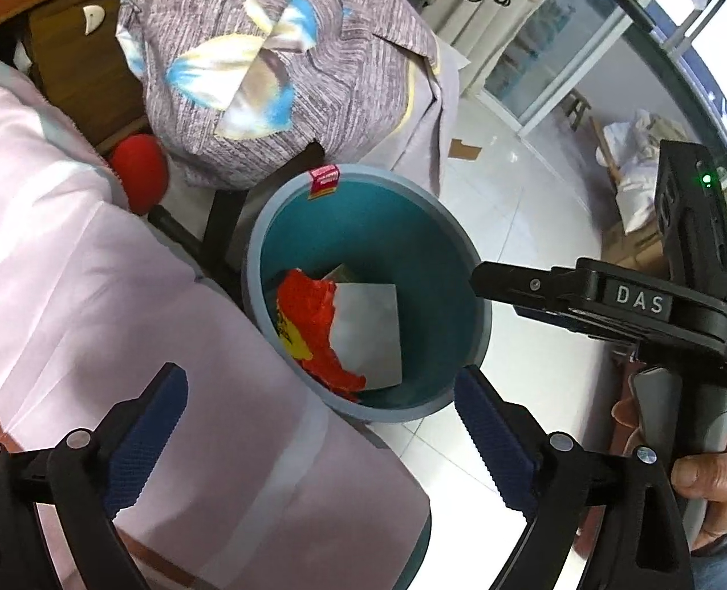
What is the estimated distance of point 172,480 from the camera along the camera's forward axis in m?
0.120

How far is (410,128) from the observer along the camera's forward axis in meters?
0.403

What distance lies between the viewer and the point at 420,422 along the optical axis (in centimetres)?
73.3

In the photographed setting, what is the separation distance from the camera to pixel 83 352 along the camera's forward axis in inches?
4.54

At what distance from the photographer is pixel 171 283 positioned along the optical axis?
0.513 feet

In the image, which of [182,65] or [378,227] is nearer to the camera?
[182,65]

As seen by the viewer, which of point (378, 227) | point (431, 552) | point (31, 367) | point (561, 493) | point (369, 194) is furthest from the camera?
point (431, 552)

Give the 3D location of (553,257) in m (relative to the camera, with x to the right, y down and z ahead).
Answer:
(0.724, -0.130, 1.181)

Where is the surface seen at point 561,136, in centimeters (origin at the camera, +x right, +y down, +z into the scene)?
(127.3, -94.4, 177.5)

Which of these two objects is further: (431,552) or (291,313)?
(431,552)

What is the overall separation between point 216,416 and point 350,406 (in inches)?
4.51

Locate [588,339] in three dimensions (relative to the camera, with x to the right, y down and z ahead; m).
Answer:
(0.847, 0.176, 1.114)

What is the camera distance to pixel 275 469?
14.4cm

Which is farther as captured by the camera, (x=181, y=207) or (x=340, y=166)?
(x=181, y=207)

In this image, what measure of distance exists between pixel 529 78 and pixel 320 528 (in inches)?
69.17

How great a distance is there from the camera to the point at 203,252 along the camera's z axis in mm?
625

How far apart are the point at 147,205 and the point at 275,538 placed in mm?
684

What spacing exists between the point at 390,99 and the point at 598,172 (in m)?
2.266

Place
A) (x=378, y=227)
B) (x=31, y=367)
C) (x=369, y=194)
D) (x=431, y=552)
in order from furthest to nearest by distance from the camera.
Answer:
(x=431, y=552) > (x=378, y=227) > (x=369, y=194) > (x=31, y=367)

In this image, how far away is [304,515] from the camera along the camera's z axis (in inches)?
5.56

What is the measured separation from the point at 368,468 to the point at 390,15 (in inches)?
18.61

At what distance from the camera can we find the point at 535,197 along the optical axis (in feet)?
4.195

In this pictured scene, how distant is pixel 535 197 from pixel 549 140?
2.183ft
